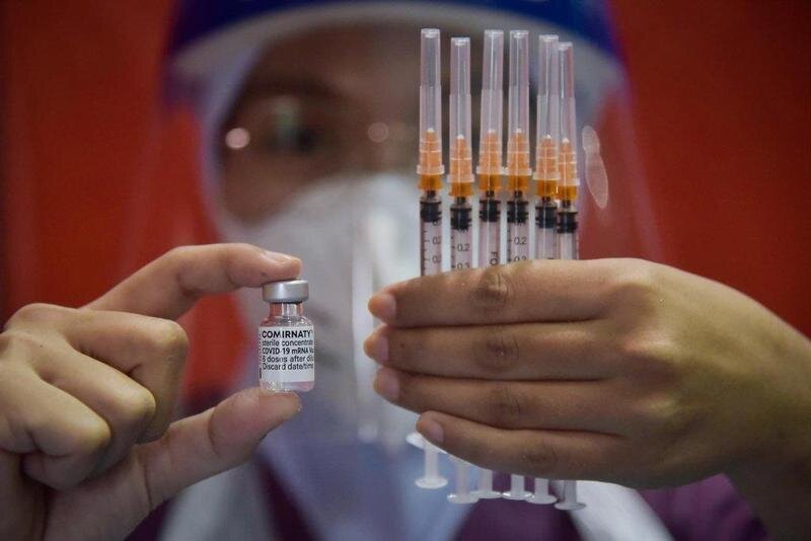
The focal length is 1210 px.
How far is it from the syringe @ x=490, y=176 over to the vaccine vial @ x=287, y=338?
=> 9.5 cm
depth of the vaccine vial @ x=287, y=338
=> 38.3 cm
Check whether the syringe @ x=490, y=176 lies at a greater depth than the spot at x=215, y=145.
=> no
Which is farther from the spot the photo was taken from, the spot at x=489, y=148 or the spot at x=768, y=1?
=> the spot at x=768, y=1
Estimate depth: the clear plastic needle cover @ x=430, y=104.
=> 41.8 cm
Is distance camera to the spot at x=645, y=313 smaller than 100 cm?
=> yes
